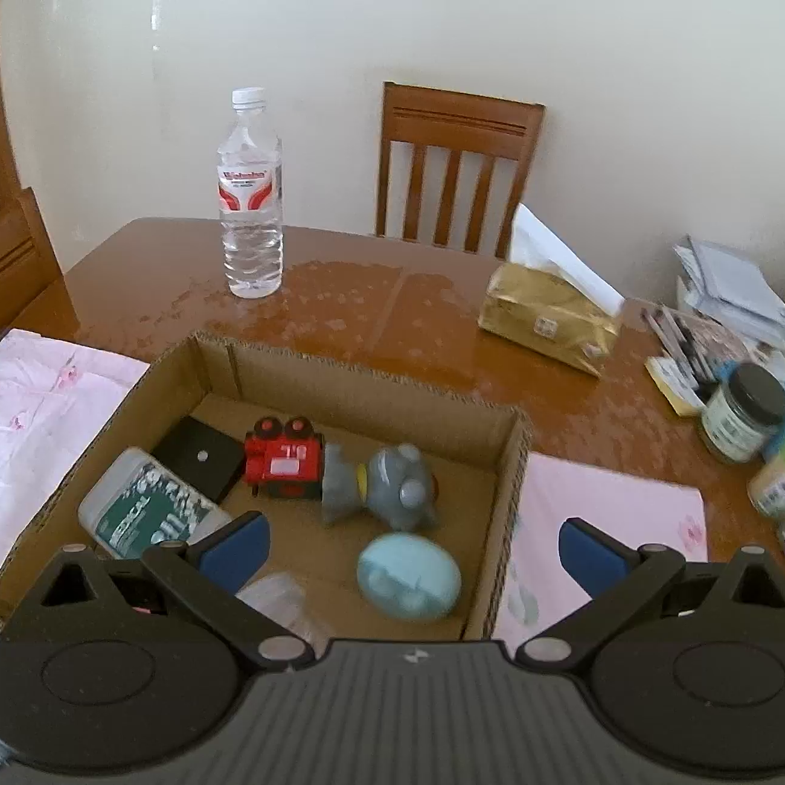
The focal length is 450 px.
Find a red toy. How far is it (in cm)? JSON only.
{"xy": [285, 456], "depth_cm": 27.3}
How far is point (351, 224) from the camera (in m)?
1.196
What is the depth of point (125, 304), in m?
0.429
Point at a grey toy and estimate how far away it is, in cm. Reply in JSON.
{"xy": [395, 486], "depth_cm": 25.4}
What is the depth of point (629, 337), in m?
0.468
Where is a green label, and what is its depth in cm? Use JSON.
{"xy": [157, 508], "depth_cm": 21.5}
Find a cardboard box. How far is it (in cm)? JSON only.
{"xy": [227, 383], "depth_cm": 32.3}
